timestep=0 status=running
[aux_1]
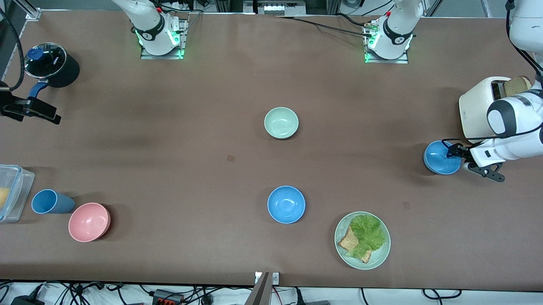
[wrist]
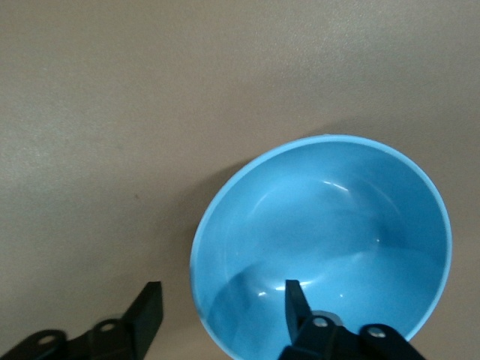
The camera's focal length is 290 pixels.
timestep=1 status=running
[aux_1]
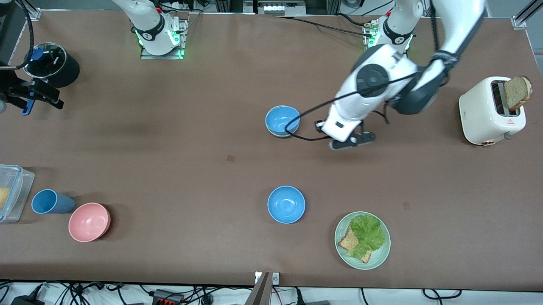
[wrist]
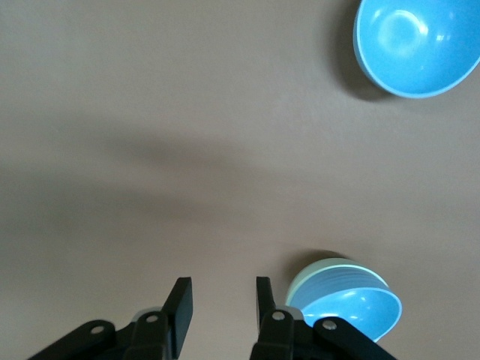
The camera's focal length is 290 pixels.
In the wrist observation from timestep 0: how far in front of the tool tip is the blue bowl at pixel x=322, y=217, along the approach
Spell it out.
one inch
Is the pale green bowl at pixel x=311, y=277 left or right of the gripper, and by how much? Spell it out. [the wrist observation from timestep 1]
four inches right
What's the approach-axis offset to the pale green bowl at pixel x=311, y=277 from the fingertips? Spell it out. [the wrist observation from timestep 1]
seven inches
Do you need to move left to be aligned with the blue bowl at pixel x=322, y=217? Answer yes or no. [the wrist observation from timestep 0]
no
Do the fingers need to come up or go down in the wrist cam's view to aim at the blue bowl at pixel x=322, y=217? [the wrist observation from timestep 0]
up
